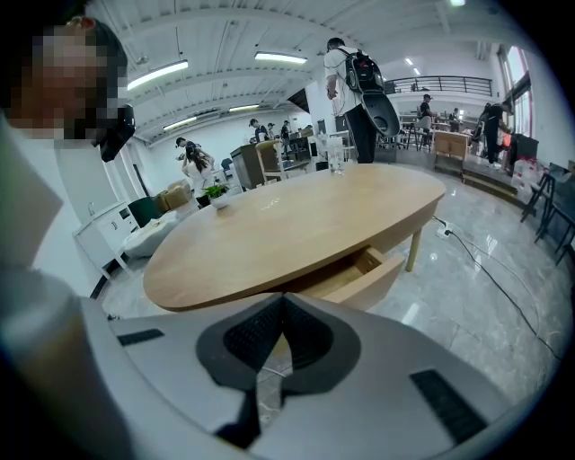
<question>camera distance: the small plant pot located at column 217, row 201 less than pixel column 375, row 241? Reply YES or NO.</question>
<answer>NO.</answer>
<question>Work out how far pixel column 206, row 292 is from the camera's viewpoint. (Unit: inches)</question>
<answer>6.4 inches.</answer>
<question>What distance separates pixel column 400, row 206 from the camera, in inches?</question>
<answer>9.5 inches.</answer>
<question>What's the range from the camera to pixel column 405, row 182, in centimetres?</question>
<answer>34.1 centimetres.</answer>
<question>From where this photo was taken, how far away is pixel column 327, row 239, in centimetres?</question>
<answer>21.0 centimetres.</answer>
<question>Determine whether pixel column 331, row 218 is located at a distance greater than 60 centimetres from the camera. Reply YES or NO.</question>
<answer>NO.</answer>
